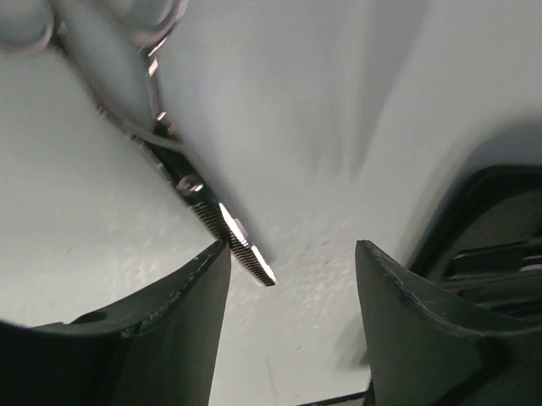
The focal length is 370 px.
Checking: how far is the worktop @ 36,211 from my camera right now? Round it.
Looks like 0.13 meters.

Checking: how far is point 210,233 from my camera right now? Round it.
Looks like 0.15 meters.

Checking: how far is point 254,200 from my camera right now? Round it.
Looks like 0.15 meters.

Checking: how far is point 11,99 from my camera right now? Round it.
Looks like 0.11 meters.

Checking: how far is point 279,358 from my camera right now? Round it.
Looks like 0.23 meters.

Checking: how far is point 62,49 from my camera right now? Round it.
Looks like 0.10 meters.

